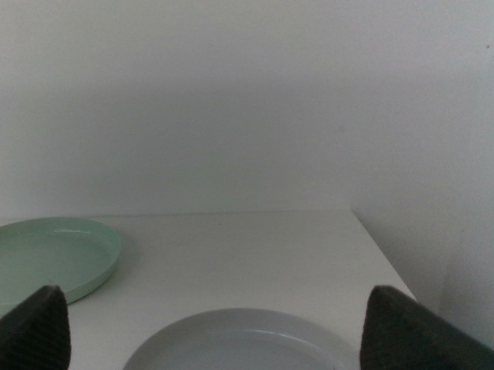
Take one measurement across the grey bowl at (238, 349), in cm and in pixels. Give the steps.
True size ~ 17.0 cm
Opposite edges: (140, 346), (352, 346)
Apparent size = 352 - 140 = 212 px
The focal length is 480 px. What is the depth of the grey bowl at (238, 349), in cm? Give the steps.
Depth = focal length * true size / apparent size = 480 * 17.0 / 212 = 38.5 cm
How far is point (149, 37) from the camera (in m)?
0.578
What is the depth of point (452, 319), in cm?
68.0
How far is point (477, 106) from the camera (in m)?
0.609
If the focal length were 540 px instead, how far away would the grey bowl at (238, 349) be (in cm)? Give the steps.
Depth = focal length * true size / apparent size = 540 * 17.0 / 212 = 43.3 cm
